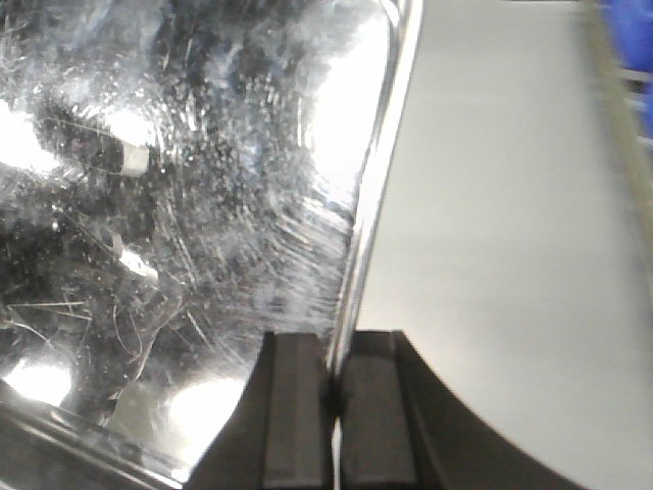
true distance point (92, 248) to point (253, 386) - 5 inches
camera-to-point (293, 150) distance - 6 inches
point (382, 466) camera depth - 3 inches
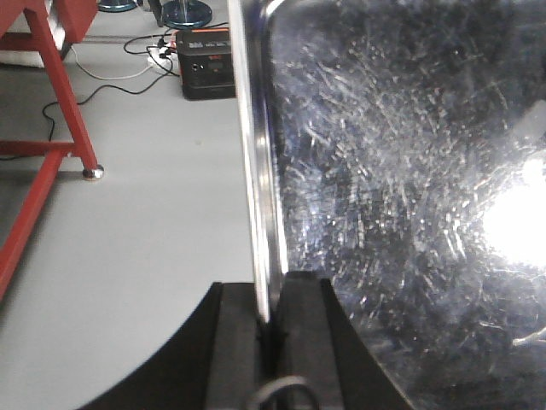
true distance point (331, 129) to point (103, 141) - 72 inches
camera-to-point (103, 141) distance - 73 inches
point (475, 158) camera depth - 7 inches
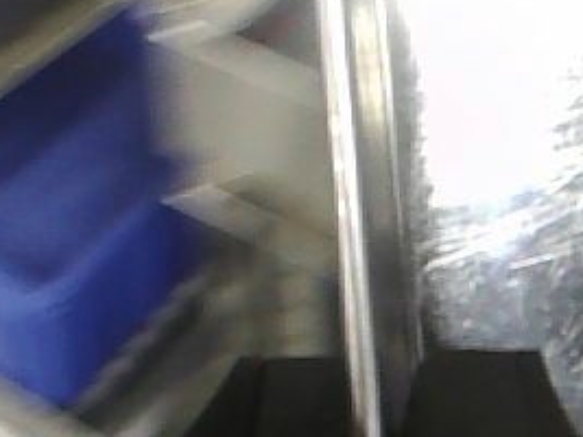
true distance point (418, 215) to point (284, 140) - 10 inches
camera-to-point (391, 175) distance - 7 inches
point (479, 245) camera depth - 7 inches
